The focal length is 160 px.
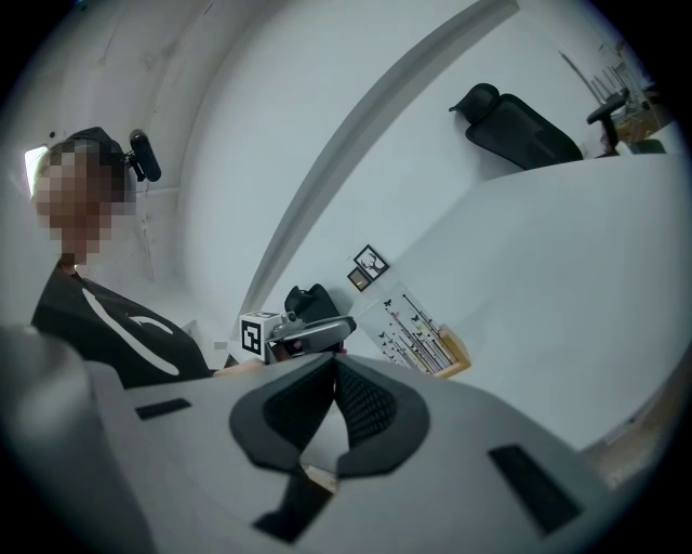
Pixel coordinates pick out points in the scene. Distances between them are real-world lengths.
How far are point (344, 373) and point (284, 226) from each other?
1018mm

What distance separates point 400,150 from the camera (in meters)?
0.666

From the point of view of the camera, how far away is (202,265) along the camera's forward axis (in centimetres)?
141.1

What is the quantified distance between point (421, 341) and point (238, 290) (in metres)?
1.515

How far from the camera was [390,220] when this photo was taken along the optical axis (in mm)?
813

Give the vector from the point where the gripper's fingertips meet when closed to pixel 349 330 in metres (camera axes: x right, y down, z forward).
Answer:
(0.015, 0.024, 0.120)

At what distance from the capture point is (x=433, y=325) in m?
0.184

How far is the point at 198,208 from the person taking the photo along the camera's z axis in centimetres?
113.6

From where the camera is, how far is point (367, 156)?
2.380 ft

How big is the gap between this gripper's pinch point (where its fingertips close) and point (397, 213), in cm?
82.8

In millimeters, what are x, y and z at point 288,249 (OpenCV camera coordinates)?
(-383, -184, 1071)

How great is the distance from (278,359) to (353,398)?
0.201m

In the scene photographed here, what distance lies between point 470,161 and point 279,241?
3.882 feet

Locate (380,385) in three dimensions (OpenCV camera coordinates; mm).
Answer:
(16, 50, 65)

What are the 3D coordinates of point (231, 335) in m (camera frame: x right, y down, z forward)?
(-1.389, 0.737, 1.723)

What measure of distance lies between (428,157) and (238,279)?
5.125 feet

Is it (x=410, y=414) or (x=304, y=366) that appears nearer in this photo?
(x=410, y=414)

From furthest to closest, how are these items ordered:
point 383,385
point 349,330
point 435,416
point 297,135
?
1. point 297,135
2. point 349,330
3. point 383,385
4. point 435,416

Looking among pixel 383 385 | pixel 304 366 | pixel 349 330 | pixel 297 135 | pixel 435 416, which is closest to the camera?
pixel 435 416

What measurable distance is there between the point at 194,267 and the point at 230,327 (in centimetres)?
82.6

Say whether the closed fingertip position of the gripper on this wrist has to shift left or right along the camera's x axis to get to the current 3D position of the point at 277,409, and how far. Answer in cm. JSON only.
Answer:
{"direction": "left", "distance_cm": 2.2}

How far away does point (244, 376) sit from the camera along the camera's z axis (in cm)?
6.8

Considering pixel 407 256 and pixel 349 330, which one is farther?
pixel 407 256

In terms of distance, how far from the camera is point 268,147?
75.5cm

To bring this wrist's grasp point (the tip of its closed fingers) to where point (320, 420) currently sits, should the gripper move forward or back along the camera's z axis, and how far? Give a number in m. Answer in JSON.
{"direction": "back", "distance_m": 0.022}

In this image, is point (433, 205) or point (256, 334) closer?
point (256, 334)

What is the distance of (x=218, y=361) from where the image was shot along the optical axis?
2.034 metres
